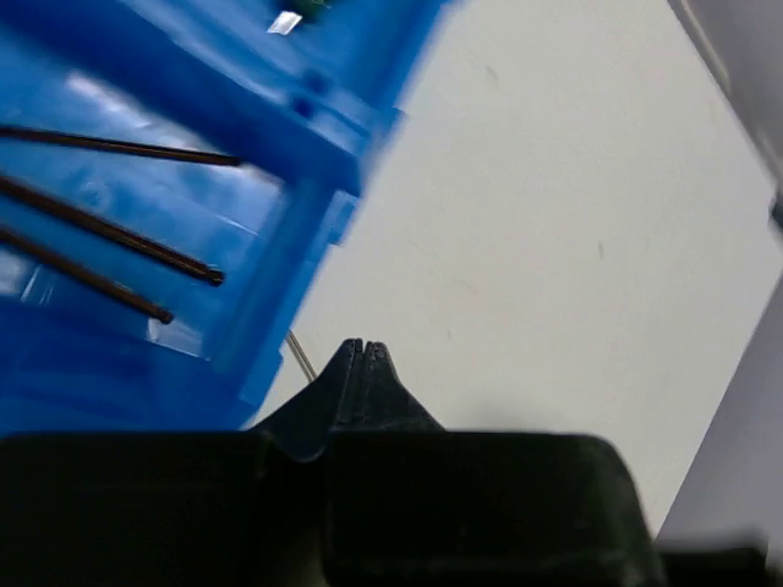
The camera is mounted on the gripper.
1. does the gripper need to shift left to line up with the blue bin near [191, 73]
yes
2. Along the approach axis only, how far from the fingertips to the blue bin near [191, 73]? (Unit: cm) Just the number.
11.0
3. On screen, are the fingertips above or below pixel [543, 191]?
below
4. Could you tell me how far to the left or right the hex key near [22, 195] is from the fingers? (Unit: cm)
left 17.0
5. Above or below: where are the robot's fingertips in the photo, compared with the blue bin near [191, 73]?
below
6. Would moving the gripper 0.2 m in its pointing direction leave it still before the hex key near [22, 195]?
no
